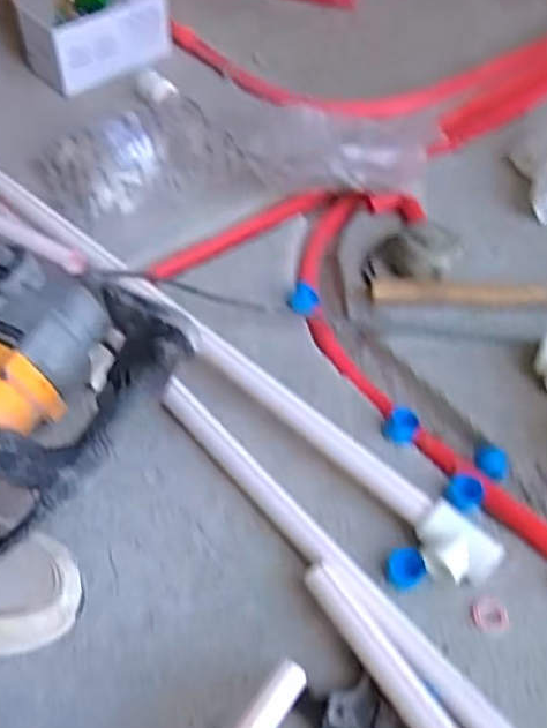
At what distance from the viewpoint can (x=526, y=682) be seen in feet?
1.651

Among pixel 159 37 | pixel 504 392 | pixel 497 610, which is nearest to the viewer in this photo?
pixel 497 610

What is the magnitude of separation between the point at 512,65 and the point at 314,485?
72.3 centimetres

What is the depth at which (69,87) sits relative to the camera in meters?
1.040

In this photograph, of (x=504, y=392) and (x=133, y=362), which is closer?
(x=133, y=362)

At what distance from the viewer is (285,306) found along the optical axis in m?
0.748

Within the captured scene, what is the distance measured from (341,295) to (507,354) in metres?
0.191

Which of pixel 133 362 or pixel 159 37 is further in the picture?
pixel 159 37

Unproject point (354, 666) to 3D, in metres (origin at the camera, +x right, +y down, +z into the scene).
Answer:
(0.062, 0.229, 0.501)

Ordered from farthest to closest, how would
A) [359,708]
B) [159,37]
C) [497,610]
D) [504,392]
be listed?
1. [159,37]
2. [504,392]
3. [497,610]
4. [359,708]

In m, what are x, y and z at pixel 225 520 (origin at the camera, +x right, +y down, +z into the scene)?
(-0.042, 0.137, 0.591)

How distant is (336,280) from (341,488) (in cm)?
29.5

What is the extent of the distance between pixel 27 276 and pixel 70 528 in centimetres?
22.6

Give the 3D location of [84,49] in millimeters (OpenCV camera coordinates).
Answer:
(-253, -402, 1023)

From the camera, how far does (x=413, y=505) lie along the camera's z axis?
0.569 meters

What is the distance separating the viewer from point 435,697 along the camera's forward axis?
1.506 ft

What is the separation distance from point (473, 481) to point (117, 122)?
0.578 metres

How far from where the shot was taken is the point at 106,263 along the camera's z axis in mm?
736

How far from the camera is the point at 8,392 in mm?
576

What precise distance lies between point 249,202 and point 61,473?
0.470 m

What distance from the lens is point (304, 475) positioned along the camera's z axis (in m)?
0.620

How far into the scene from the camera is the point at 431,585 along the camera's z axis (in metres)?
0.553
